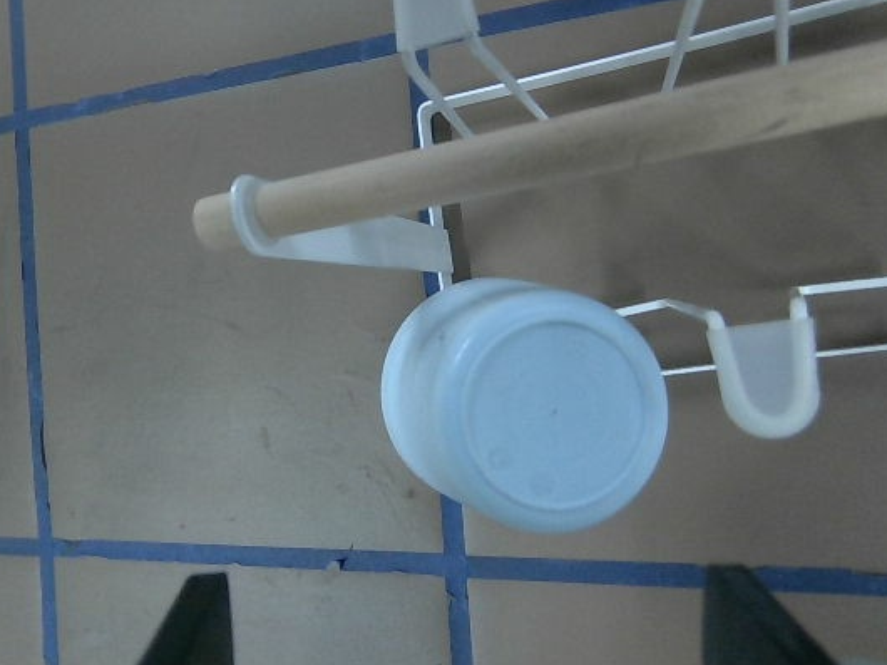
Question: Determine whether the wooden rod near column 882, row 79 is within 6 cm of the end-effector fingertips. (yes/no)
Answer: No.

